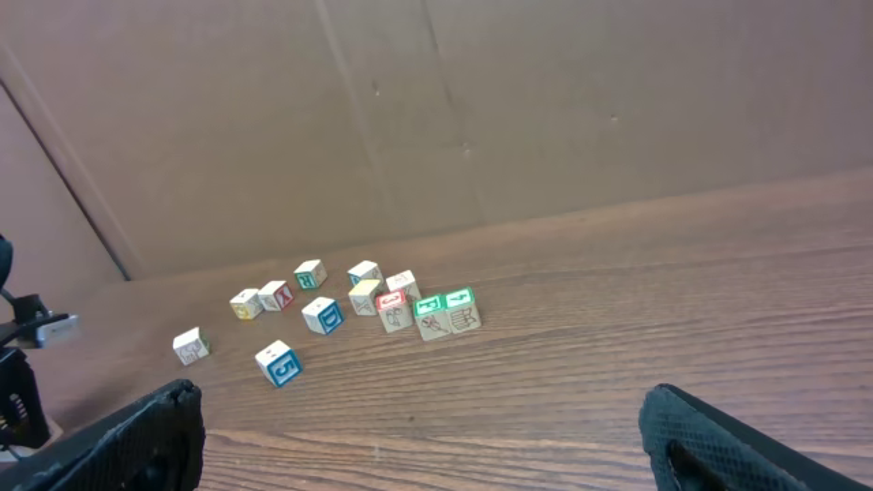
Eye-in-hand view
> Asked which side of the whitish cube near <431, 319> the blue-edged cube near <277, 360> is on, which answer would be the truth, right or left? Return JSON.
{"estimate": "left"}
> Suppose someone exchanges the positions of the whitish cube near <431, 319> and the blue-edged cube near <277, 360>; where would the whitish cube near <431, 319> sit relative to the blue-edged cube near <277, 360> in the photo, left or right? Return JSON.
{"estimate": "left"}
